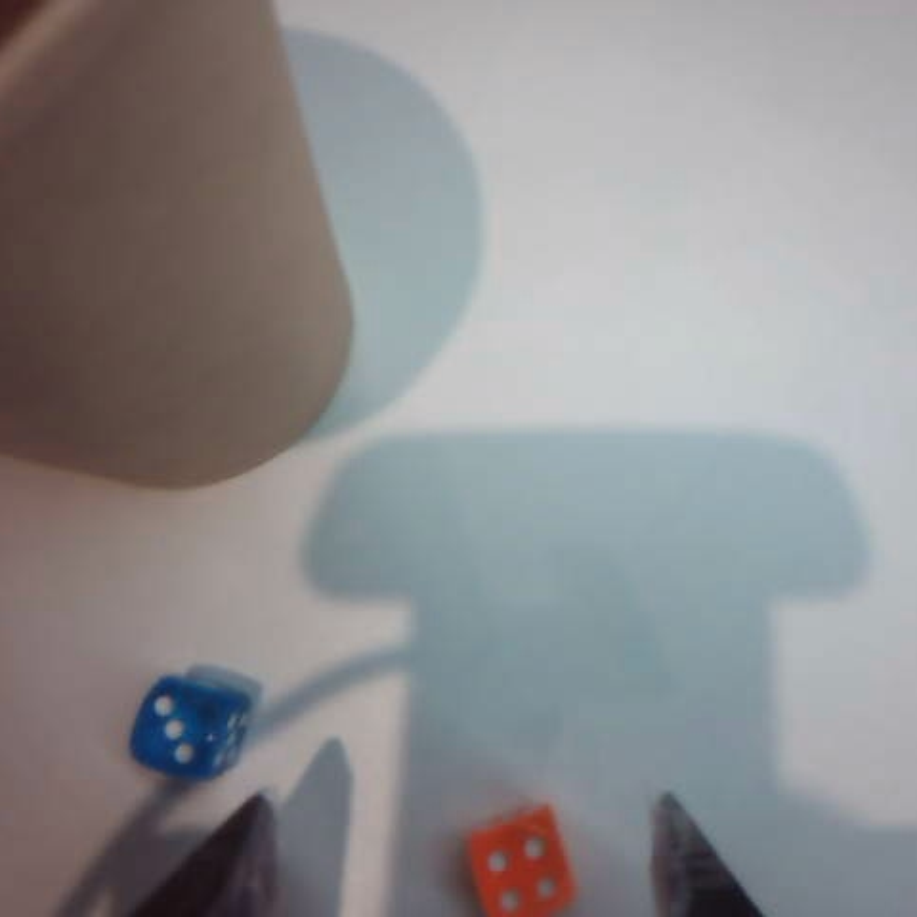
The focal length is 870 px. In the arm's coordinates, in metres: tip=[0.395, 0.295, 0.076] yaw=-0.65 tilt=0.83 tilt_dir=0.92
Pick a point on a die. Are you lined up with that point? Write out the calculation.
Die: at (520, 864)
Spot straight below the gripper: (484, 772)
Gap right in the picture ≈ 0.006 m
Gap up in the picture ≈ -0.010 m
Picture right, in the arm's axes = (cos(yaw), sin(yaw)) = (cos(-0.65), sin(-0.65)) = (0.796, -0.605)
Picture up, in the arm's axes = (-sin(yaw), cos(yaw)) = (0.605, 0.796)
Move = gap right × picture right + gap up × picture up = 0.006 × (0.796, -0.605) + (-0.010) × (0.605, 0.796) = (-0.001, -0.012) m
Goal = tip + move = (0.395, 0.295) + (-0.001, -0.012) = (0.394, 0.283) m
Distance to move = √((-0.001)² + (-0.012)²) = 0.012 m
Lined up (within 0.02 m)? 0.012 < 0.02, so yes
